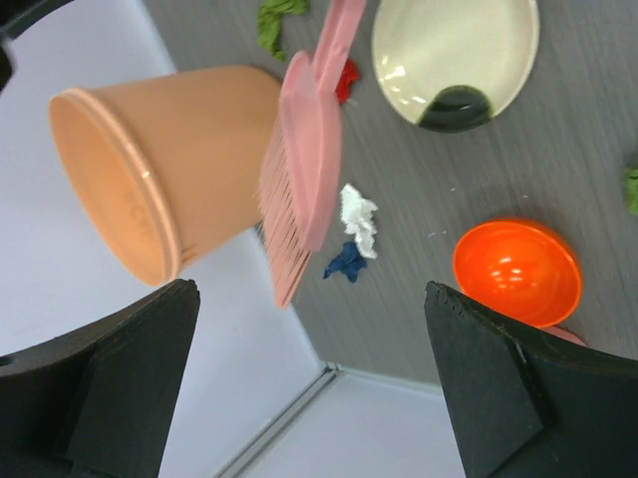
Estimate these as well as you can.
> Give a pixel on a white scrap, and its distance along the optical axis in cm. (Use "None" if it's out of view.)
column 358, row 220, 51 cm
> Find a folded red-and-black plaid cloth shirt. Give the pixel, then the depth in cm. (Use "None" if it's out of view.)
None
